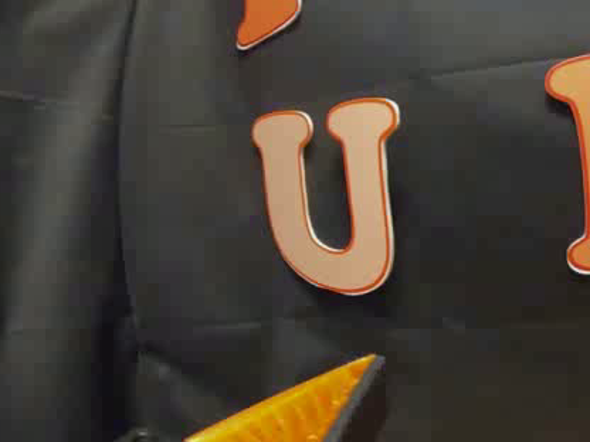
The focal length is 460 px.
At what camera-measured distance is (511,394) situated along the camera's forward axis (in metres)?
0.627

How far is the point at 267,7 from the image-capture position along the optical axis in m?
0.790

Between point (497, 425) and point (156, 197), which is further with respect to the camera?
point (156, 197)

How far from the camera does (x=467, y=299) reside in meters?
0.636

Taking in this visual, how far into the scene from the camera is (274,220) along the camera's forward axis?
2.556 ft

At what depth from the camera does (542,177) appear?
54.7cm

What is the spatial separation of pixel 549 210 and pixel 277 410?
22.14 inches

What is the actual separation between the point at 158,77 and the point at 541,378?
37.38 inches

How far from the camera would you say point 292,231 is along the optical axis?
765 millimetres

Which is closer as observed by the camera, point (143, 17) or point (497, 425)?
point (497, 425)

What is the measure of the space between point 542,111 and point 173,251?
70.0cm

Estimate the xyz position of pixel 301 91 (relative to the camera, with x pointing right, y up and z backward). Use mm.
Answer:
(1, 240, -738)

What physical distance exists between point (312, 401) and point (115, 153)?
35.79 inches

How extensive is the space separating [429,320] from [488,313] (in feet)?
0.310

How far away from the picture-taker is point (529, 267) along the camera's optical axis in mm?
578

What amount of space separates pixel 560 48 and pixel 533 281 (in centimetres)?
38.6

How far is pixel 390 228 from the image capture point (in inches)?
26.32

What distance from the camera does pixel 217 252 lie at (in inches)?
32.78

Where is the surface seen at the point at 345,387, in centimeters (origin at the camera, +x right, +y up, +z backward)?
(1.1, -5.8, -13.3)

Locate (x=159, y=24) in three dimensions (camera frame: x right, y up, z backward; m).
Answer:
(-0.351, 0.463, -0.923)

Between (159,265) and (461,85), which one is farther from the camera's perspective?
(159,265)
